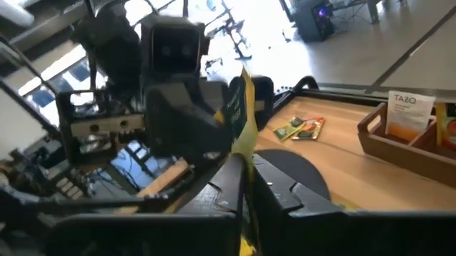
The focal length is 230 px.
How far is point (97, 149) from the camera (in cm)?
17.9
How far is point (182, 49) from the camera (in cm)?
20.6
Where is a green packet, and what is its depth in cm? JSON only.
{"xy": [283, 131], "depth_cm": 61.4}
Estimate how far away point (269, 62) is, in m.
3.873
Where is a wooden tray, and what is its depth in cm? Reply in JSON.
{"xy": [428, 159], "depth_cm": 31.9}
